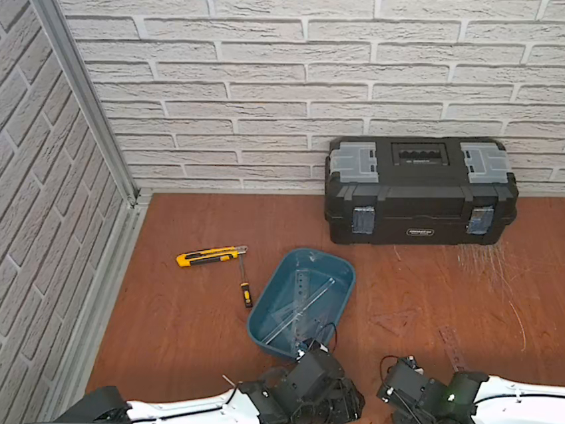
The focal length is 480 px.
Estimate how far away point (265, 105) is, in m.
1.076
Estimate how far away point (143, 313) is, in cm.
101.4
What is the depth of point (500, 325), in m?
1.002
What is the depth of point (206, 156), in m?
1.185
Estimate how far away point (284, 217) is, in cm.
119.4
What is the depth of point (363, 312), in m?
1.019
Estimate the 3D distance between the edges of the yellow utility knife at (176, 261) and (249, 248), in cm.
16.5
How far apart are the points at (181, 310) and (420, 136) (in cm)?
66.5
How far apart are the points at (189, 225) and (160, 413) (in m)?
0.724
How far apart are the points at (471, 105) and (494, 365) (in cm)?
56.1
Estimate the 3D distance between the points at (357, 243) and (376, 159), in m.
0.202
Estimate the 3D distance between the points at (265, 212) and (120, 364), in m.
0.473
